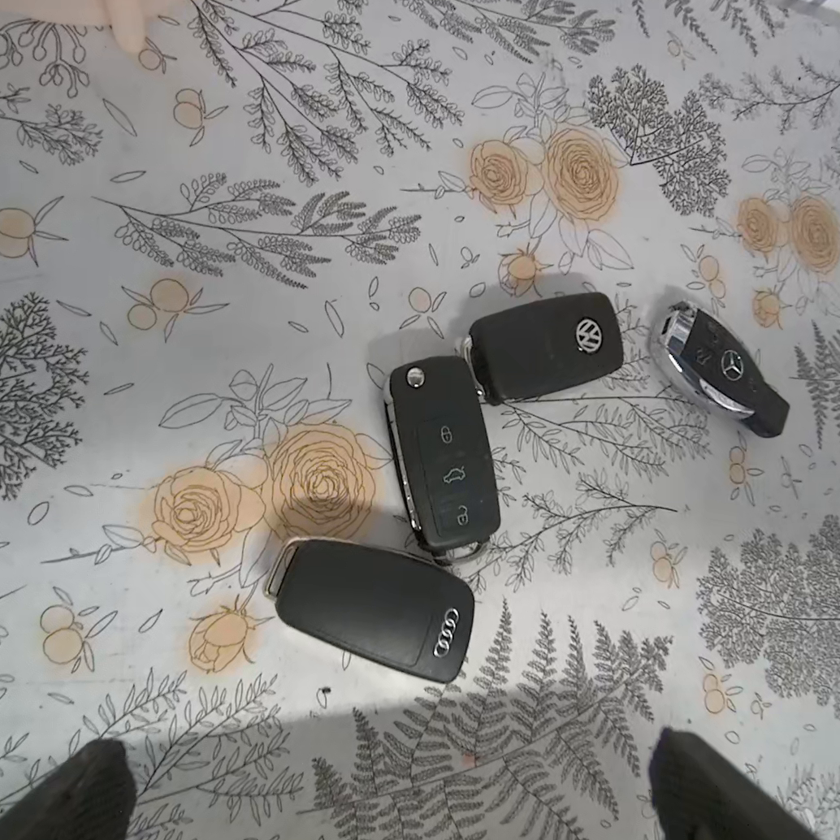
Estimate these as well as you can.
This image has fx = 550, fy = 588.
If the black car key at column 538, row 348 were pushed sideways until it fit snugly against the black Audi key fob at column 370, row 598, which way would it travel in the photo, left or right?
left
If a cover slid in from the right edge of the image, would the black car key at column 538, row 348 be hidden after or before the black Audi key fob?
before
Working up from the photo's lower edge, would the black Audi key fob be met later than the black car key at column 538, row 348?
no
